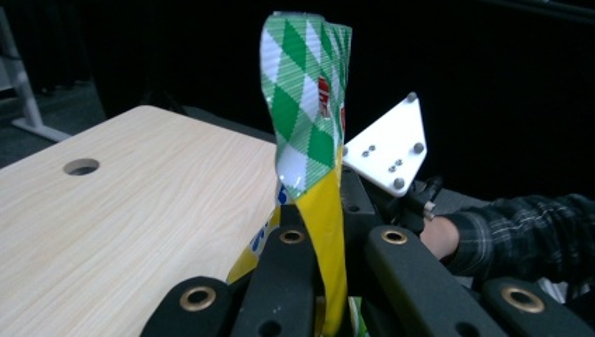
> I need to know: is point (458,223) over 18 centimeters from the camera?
Yes
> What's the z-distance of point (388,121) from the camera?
21.8 centimeters, roughly.
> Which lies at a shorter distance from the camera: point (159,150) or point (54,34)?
Point (159,150) is closest.
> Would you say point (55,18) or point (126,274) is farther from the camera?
Point (55,18) sits farther back.
